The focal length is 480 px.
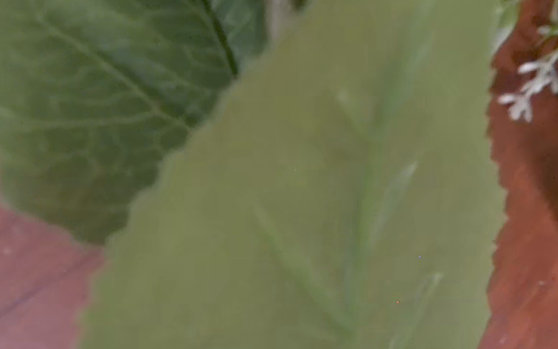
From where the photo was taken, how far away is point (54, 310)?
0.092m

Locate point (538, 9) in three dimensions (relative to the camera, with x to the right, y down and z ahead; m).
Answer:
(0.060, -0.036, 0.107)

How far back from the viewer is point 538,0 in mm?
108

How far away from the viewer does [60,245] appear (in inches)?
3.66

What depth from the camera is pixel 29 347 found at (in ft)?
0.298

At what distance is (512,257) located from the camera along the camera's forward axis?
0.104 meters

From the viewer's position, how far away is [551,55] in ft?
0.343

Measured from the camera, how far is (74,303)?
0.301ft

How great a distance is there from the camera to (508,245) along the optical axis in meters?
0.104

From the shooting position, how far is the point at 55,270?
92mm
